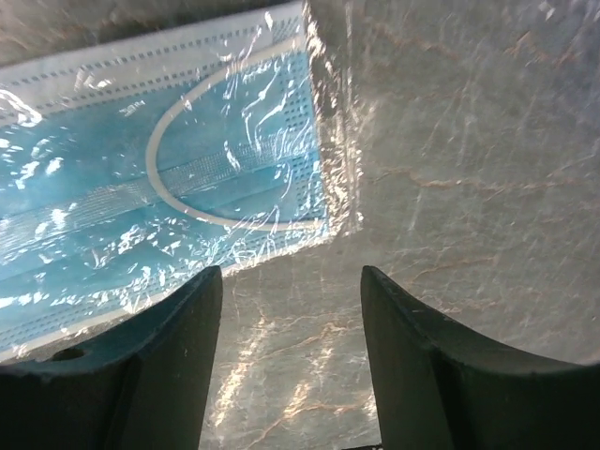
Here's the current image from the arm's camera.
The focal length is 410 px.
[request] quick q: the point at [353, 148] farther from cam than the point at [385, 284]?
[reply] yes
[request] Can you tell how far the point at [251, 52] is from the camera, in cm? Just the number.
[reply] 13
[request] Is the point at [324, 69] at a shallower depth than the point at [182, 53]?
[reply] no
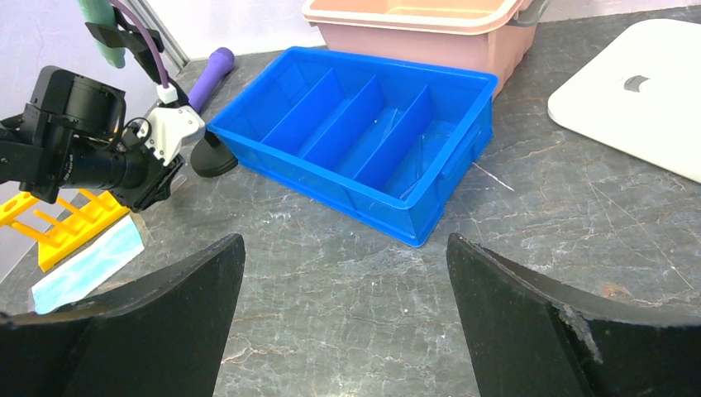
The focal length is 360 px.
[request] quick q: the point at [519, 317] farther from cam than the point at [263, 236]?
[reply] no
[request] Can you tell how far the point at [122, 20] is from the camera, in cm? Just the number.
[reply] 43
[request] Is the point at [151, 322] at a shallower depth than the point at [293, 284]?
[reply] yes
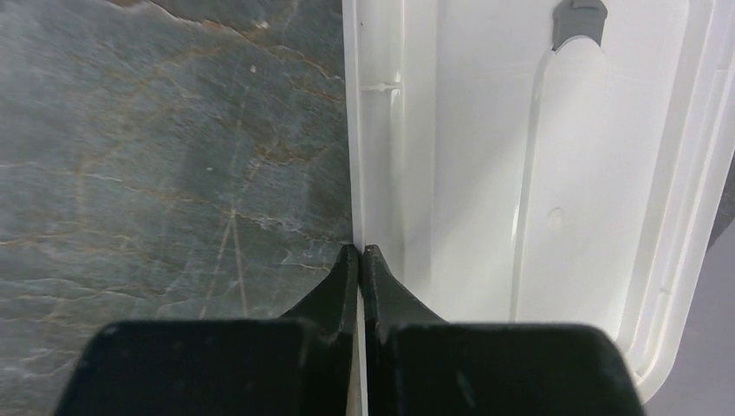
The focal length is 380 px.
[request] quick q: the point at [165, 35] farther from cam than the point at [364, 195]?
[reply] no
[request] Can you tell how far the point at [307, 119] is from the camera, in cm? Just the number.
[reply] 14
